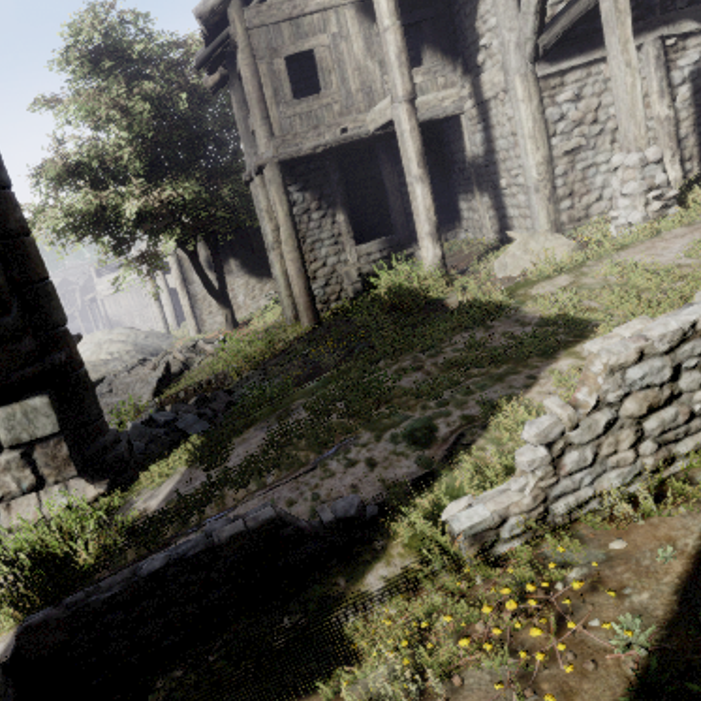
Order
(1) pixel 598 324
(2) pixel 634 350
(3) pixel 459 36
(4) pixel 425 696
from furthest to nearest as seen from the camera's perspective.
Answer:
(3) pixel 459 36, (1) pixel 598 324, (2) pixel 634 350, (4) pixel 425 696

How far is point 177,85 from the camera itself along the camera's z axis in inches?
825

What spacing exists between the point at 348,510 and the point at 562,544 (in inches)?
54.9

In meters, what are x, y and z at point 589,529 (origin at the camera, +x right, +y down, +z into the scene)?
(1.49, 1.12, 3.93)

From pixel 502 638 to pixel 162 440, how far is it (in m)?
7.81

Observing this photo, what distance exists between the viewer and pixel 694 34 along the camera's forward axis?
1176cm

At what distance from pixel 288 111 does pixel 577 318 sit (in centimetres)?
924

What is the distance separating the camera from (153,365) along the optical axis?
60.4 ft

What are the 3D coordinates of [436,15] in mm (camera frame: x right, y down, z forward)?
(1862, -7383, 13369)

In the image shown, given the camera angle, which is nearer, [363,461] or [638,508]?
[638,508]

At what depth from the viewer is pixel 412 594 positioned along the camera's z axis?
369 centimetres

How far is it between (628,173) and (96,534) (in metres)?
9.06

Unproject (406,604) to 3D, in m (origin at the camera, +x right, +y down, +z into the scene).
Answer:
(0.34, 1.60, 3.84)

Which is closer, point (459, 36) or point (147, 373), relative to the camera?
point (459, 36)

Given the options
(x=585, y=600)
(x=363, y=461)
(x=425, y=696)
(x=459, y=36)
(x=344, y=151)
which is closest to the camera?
(x=425, y=696)

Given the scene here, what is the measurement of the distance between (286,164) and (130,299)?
5066cm

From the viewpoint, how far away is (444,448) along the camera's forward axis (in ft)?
16.3

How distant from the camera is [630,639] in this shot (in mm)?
3037

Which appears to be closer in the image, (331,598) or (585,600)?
(585,600)

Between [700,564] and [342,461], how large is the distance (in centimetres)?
295

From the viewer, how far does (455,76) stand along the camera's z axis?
13.7 metres

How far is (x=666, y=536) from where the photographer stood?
3.63 m

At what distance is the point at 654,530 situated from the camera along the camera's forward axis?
12.1 ft
